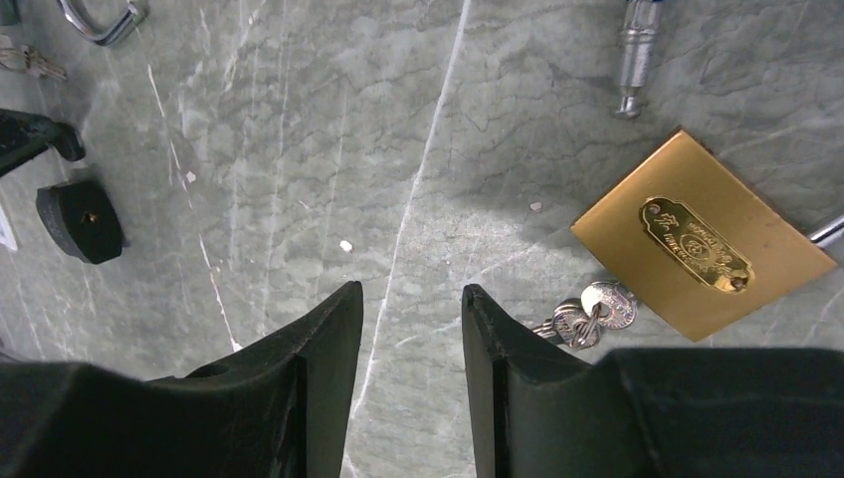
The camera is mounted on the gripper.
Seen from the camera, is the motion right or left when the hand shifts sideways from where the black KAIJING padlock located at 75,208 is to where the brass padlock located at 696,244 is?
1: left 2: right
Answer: 2: right
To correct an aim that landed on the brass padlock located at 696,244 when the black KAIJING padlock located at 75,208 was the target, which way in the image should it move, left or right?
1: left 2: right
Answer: 1: left
